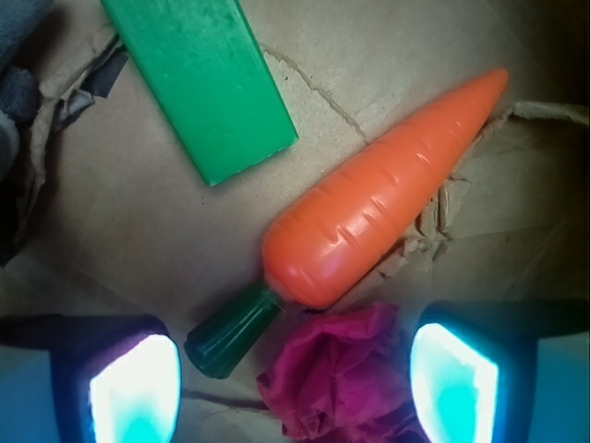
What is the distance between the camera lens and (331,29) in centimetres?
9.1

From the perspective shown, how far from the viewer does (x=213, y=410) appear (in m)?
0.11

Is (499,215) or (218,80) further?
(499,215)

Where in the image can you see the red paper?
[337,383]

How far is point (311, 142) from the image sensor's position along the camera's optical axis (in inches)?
3.83

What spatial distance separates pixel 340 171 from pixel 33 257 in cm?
9.8

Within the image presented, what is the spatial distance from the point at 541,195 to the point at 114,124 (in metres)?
0.15

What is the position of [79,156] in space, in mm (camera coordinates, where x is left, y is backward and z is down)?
(59, -87, -21)

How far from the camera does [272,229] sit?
8.9 centimetres

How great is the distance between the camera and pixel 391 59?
0.10 metres

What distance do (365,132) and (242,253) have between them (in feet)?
0.18

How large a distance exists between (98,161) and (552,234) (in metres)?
0.16

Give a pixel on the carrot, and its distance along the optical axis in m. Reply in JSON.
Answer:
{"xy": [379, 194], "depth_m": 0.084}

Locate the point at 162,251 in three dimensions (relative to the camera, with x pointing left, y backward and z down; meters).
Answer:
(0.038, -0.096, 0.008)

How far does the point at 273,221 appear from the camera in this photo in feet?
0.33

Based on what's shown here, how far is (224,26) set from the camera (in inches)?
2.85

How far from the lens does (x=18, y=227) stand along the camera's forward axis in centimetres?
8.6

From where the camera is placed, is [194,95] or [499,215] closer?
[194,95]
